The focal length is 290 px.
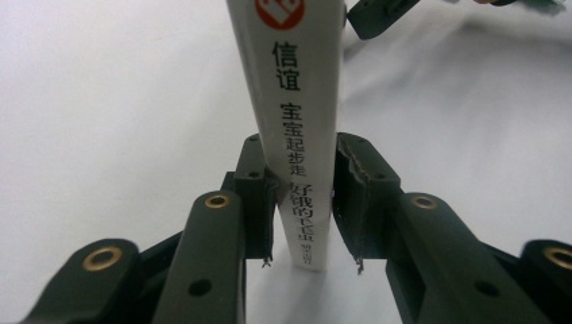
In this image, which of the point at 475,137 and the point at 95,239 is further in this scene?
the point at 475,137

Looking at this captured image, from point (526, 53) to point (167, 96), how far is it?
0.272 metres

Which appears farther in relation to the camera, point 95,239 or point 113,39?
point 113,39

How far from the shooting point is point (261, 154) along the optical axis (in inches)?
3.55

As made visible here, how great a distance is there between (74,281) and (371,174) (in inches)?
2.71

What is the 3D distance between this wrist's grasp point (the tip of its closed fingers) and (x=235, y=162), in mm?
64

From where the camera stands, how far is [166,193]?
0.500 ft

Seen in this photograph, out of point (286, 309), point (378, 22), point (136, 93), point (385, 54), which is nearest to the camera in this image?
point (286, 309)

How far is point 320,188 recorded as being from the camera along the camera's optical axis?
8.3 centimetres

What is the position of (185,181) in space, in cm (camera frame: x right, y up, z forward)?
(-5.4, -1.0, 15.7)

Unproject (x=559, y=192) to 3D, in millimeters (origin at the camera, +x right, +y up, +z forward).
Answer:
(148, -16, 158)

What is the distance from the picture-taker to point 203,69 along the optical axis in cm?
20.8

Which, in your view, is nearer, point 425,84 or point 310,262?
point 310,262

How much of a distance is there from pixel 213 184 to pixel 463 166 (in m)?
0.140

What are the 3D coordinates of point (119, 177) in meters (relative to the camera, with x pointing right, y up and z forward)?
(-0.090, -0.008, 0.157)

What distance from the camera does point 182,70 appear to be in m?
0.207

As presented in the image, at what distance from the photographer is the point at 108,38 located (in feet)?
0.744

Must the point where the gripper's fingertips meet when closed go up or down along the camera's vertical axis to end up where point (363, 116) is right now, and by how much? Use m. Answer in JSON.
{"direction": "up", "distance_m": 0.036}

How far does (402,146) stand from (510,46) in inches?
5.91

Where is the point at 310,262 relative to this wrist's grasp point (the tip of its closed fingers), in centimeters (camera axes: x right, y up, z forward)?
(0.1, -3.6, 1.5)

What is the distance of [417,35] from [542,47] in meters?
0.097

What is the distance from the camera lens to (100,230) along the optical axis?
14.0cm

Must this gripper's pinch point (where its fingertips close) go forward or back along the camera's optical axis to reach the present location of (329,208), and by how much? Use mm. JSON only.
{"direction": "back", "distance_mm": 24}

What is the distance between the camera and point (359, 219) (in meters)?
0.080

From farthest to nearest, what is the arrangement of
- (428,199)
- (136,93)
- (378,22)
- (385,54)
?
(385,54), (136,93), (378,22), (428,199)

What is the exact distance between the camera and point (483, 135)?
0.590ft

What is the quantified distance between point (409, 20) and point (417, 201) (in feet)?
0.762
